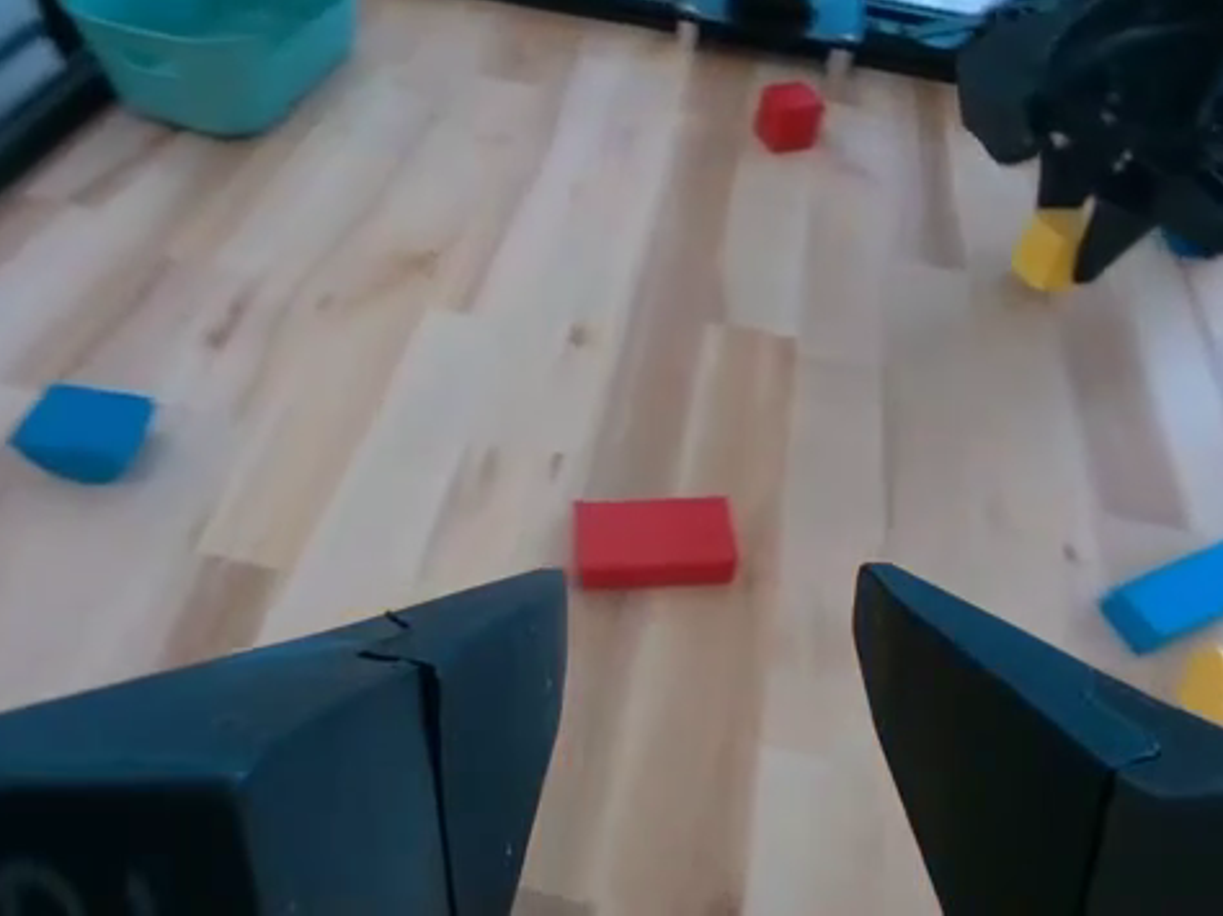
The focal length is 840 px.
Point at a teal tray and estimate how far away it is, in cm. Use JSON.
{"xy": [210, 47], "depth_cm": 42.0}
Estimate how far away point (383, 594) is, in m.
0.302
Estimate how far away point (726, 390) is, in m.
0.382
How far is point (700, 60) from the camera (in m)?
0.573
